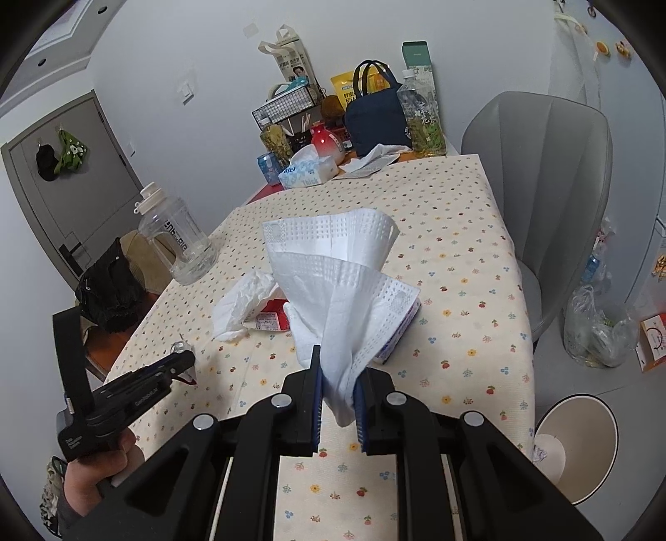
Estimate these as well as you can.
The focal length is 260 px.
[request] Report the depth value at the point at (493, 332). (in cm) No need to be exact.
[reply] 20 cm
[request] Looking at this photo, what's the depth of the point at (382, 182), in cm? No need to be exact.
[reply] 51 cm
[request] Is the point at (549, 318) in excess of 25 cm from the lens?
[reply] yes
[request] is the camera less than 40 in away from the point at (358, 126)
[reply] yes
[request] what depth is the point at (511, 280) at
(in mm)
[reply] 226 mm
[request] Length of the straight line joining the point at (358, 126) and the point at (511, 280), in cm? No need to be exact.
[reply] 60 cm
